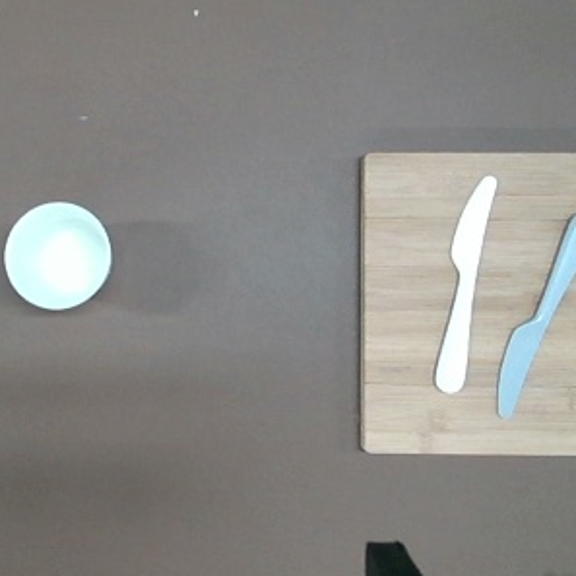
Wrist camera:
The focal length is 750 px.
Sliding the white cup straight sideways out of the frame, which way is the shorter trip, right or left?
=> left
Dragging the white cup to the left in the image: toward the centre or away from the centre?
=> away from the centre
